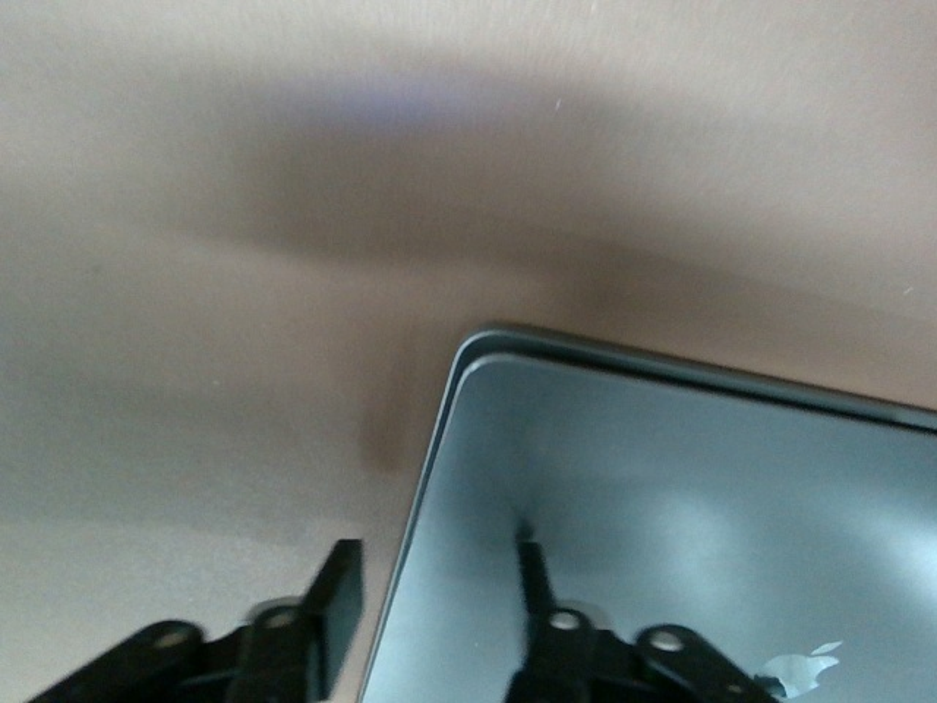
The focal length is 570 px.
Compute the distance between the fingertips and the laptop. (in millimeters) Just the number.
Answer:
97
